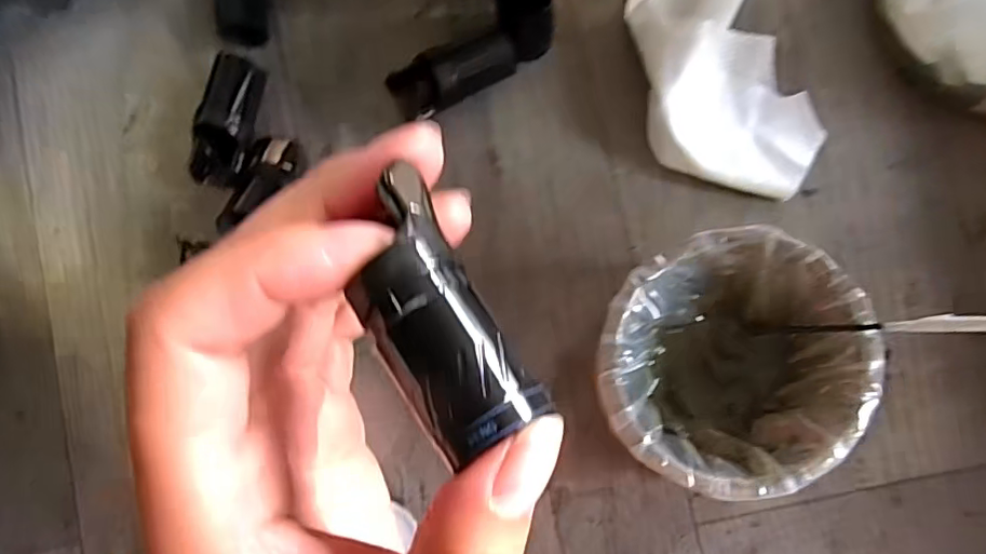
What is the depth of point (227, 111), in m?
0.245
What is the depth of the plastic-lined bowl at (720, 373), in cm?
21.8
